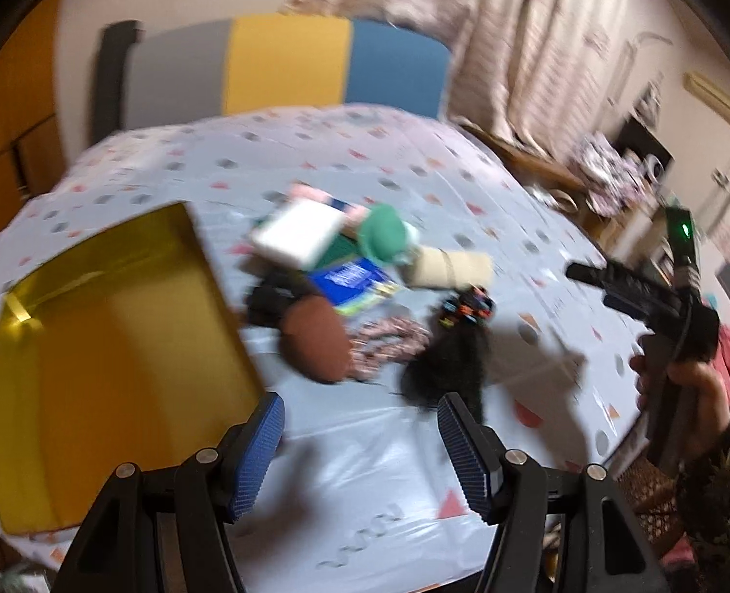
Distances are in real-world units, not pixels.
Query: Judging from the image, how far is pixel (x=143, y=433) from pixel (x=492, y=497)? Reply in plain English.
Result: Looks like 23.1 centimetres.
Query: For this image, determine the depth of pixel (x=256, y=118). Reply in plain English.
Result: Its depth is about 73.0 centimetres.
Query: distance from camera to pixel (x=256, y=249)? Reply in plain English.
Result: About 25.3 centimetres from the camera.
